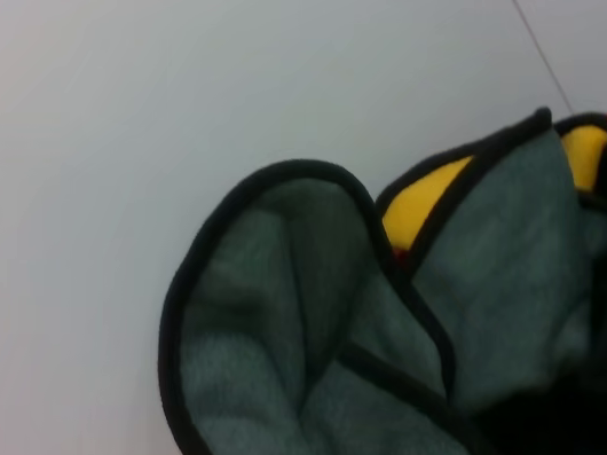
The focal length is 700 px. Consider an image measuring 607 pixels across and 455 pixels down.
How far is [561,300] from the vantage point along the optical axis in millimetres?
261

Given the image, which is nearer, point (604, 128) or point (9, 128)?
point (9, 128)

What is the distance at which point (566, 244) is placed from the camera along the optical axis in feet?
0.885

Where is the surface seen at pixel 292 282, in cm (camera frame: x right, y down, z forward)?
(-0.4, 2.2, 27.6)

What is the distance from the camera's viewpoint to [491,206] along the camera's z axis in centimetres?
28.8

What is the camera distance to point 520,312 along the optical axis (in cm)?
26.4

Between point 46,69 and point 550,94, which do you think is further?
point 550,94

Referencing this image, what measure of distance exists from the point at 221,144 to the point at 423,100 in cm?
10.8

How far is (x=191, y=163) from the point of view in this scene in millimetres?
293

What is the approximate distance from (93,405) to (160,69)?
139 mm

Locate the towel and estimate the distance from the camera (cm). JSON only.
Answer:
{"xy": [373, 355], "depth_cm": 27.5}

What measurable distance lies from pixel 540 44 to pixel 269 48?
6.20 inches

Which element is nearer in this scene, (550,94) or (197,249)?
(197,249)

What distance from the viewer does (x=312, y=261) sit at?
28.2 cm

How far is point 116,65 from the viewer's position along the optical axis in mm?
279

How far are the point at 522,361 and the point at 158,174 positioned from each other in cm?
15.8

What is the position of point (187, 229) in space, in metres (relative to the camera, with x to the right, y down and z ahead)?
(-0.049, 0.001, 0.291)

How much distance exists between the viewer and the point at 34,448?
10.40 inches
